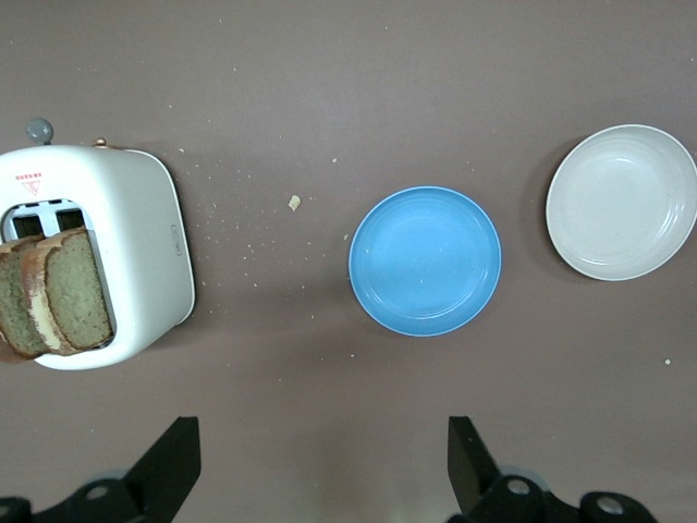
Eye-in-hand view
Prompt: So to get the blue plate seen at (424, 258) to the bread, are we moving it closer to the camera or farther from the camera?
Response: closer

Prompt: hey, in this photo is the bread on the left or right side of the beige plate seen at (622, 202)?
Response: left

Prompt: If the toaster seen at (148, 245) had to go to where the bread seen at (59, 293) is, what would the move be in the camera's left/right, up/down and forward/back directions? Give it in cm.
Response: left 3.3 centimeters; down 4.5 centimeters; back 9.1 centimeters

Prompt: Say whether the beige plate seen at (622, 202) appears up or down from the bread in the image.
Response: up

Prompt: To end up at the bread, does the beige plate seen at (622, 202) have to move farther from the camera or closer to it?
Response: closer

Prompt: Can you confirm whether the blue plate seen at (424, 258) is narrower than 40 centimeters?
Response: yes

